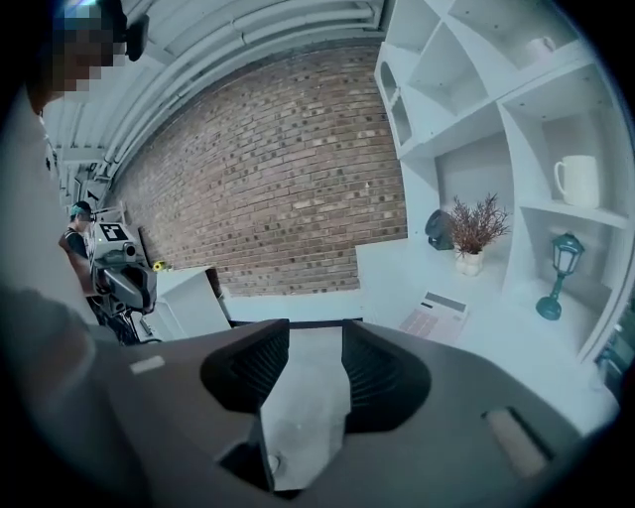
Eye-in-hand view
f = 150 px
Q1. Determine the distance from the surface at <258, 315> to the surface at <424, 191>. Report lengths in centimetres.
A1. 174.3 cm

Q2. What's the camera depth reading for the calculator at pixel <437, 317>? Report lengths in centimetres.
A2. 26.4 cm

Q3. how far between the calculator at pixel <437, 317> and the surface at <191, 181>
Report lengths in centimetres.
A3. 186.5 cm

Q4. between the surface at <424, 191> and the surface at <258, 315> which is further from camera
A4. the surface at <258, 315>

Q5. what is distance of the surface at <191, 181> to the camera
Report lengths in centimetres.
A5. 109.9 cm

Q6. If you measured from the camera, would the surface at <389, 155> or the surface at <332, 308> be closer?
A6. the surface at <389, 155>

